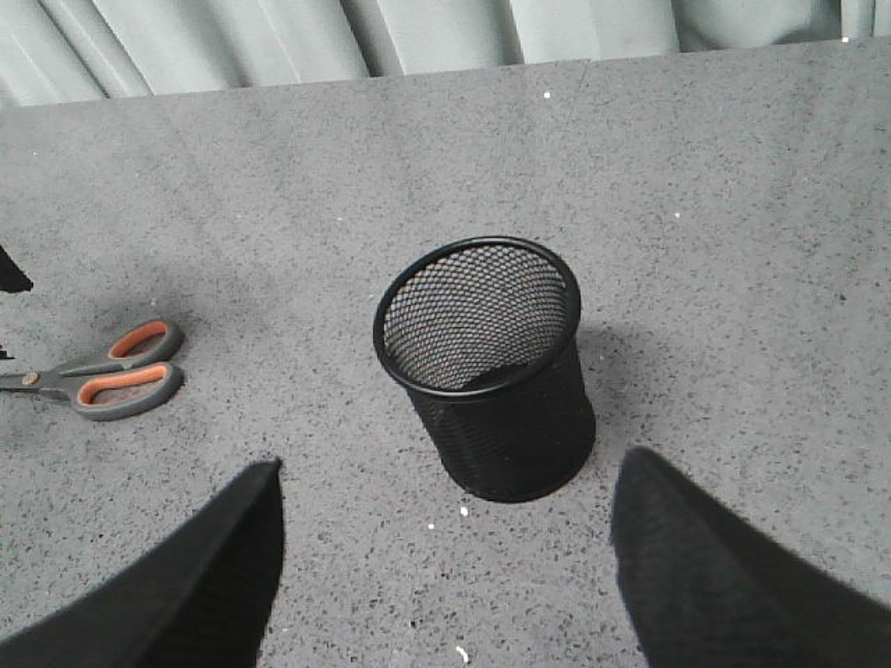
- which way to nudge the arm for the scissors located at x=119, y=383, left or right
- Left.
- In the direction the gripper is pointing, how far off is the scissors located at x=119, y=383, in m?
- About 0.310 m.
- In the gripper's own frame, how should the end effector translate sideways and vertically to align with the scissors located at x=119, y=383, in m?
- Left 0.213 m / down 0.126 m.
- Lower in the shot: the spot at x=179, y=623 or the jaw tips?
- The spot at x=179, y=623.
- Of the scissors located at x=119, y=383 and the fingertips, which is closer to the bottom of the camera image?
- The fingertips.
